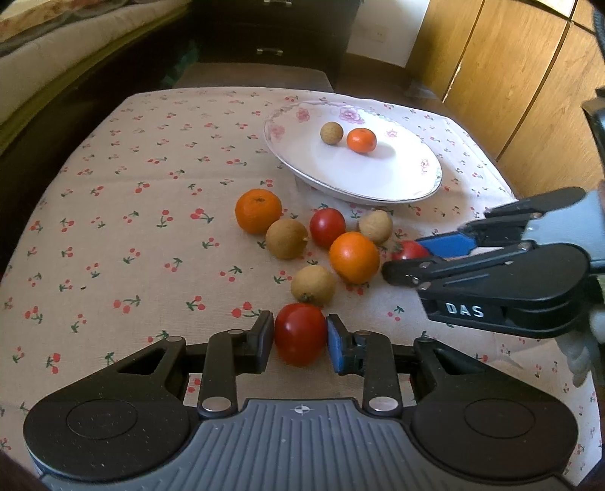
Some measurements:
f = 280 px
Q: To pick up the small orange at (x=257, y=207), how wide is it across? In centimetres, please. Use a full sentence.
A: Side to side, the width of the small orange at (x=257, y=207) is about 3.3 centimetres.
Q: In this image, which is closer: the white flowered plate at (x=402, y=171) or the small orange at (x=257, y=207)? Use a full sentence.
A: Between the white flowered plate at (x=402, y=171) and the small orange at (x=257, y=207), the one more in the foreground is the small orange.
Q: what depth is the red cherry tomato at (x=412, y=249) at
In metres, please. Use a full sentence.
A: Along the camera's viewing axis, the red cherry tomato at (x=412, y=249) is 0.196 metres out.
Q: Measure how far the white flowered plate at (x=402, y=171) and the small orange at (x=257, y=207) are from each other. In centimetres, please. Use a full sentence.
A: The 3D distance between the white flowered plate at (x=402, y=171) and the small orange at (x=257, y=207) comes to 17.8 centimetres.
